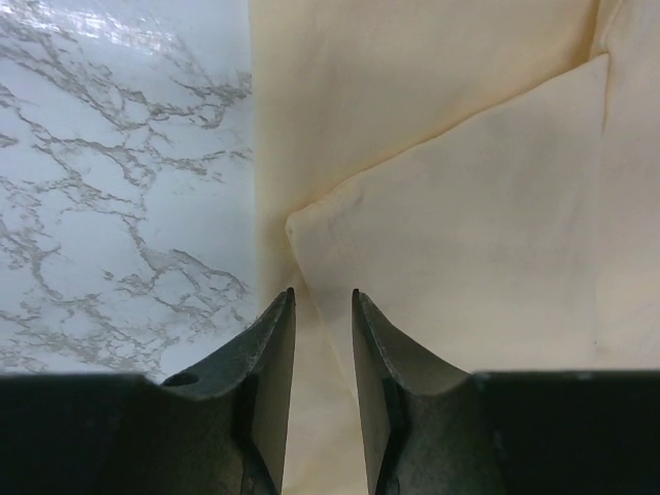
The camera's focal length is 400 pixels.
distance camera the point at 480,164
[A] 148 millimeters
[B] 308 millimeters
[A] 148 millimeters
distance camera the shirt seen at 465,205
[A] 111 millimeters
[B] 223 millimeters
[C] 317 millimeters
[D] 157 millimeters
[D] 157 millimeters
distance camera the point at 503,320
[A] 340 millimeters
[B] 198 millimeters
[B] 198 millimeters
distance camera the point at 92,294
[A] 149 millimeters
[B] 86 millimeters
[A] 149 millimeters
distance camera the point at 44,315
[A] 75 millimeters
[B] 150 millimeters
[B] 150 millimeters
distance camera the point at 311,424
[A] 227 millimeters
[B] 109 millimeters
[A] 227 millimeters
